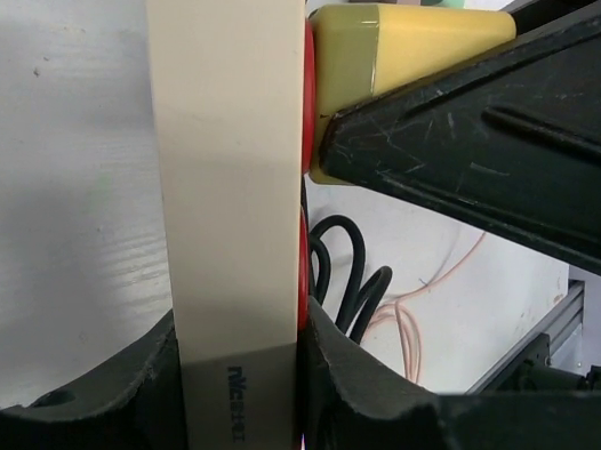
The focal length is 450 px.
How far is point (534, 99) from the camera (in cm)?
9.3
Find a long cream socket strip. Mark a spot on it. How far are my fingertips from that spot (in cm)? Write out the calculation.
Where the fingertips would meet: pixel (251, 301), depth ≈ 14.8 cm
Long cream socket strip: pixel (224, 7), depth ≈ 7.8 cm
Ahead = object depth − fingertip depth = 7.8 − 14.8 = -7.0 cm
Right of the fingertips ≈ -0.1 cm
Down from the fingertips ≈ -6.3 cm
Straight-line distance = √(ahead² + right² + down²) = √((-7.0)² + (-0.1)² + (-6.3)²) = 9.4 cm
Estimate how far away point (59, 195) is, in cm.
17.0
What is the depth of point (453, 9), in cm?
9.8
